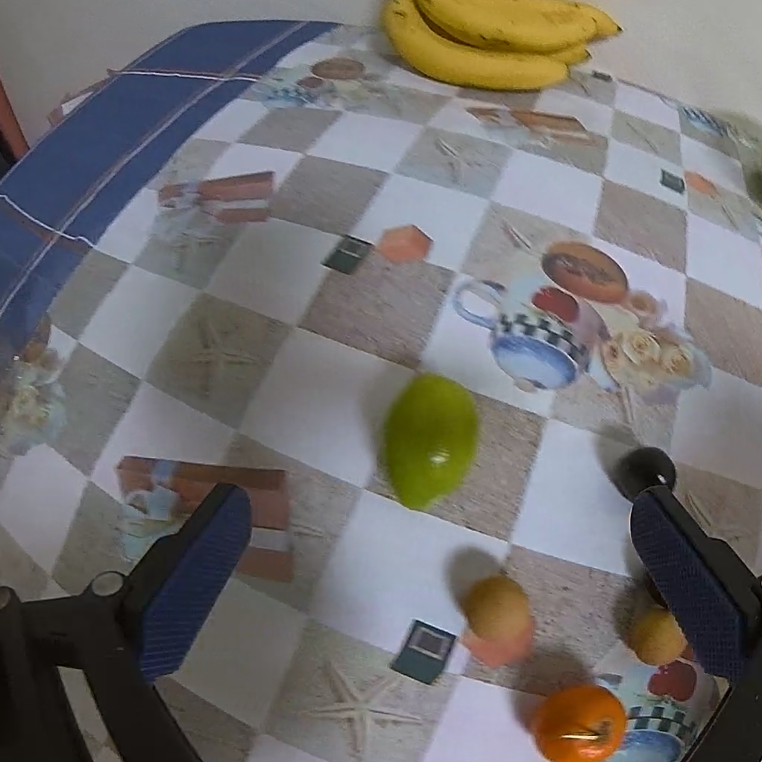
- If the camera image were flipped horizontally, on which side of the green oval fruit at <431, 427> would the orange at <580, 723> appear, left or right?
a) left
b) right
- a) left
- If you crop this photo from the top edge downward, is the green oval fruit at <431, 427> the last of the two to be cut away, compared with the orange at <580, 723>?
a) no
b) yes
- a) no
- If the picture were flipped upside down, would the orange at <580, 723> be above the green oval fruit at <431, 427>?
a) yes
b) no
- a) yes
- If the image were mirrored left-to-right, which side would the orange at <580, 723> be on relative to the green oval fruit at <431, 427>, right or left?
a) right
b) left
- b) left
